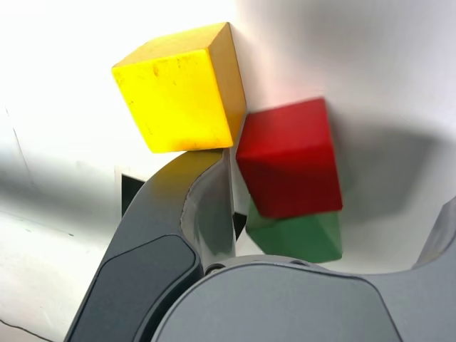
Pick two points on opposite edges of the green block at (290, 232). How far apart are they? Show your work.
Physical size ≈ 5.1 cm
Opposite edges: (245, 226), (341, 239)
Size in the image = √((341 - 245)² + (239 - 226)²) = 97 px
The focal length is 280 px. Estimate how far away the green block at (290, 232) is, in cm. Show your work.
Distance from the camera = focal length · physical size / size in the image = 280 · 5.1 / 97 = 14.7 cm
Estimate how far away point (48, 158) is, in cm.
20.6
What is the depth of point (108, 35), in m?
0.137
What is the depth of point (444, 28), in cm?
10.8
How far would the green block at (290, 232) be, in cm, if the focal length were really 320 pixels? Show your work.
Distance from the camera = focal length · physical size / size in the image = 320 · 5.1 / 97 = 16.8 cm
